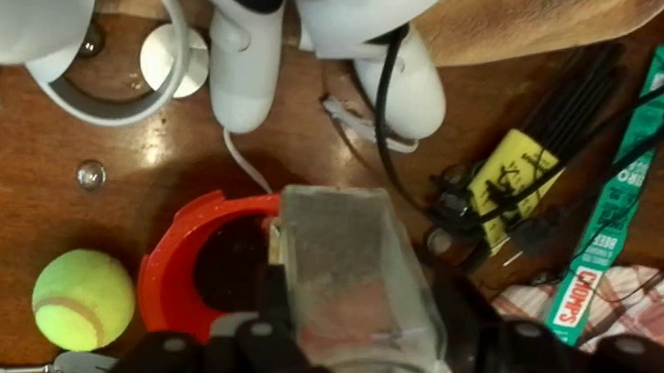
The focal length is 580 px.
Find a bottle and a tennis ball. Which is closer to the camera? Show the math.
Bottle: at (350, 245), depth ≈ 17.6 cm
Tennis ball: at (82, 302), depth ≈ 34.1 cm
Compare the depths: 17.6 < 34.1
Closer: bottle
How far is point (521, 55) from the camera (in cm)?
36.7
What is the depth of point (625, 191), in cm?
39.3
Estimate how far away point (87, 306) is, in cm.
34.3
